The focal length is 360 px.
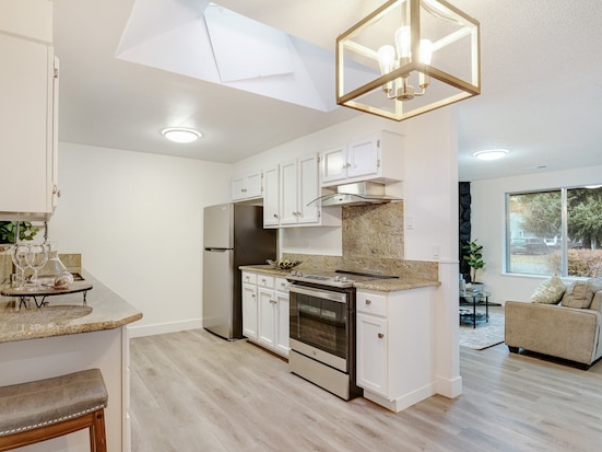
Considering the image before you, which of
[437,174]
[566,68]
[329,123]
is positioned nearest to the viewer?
[566,68]

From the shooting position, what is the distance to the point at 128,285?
4.46m

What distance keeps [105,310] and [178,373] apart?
6.03 feet

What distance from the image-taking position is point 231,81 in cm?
272

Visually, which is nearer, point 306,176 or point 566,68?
point 566,68

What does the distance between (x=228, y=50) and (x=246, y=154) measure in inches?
90.5

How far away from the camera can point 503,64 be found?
7.99 feet

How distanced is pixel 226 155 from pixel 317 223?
1946 mm

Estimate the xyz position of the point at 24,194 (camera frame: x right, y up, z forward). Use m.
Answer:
(-1.27, 0.15, 1.58)

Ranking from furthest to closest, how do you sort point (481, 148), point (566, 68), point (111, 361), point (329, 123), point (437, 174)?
point (481, 148) → point (329, 123) → point (437, 174) → point (566, 68) → point (111, 361)

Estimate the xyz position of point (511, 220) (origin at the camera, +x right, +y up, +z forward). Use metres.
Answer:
(3.90, 0.10, 6.79)

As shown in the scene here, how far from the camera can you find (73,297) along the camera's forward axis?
2089mm

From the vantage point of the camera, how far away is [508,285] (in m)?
6.65

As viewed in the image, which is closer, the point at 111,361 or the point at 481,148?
the point at 111,361

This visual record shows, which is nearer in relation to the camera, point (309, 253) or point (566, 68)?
point (566, 68)

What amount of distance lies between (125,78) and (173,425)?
97.0 inches

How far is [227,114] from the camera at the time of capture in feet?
10.9

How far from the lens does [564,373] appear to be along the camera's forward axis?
11.4 feet

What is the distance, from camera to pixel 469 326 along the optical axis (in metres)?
5.15

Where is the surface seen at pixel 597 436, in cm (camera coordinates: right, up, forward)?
(192, -136, 235)

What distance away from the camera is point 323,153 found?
11.8 ft

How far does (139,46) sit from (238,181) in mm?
2843

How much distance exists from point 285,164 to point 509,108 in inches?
87.6
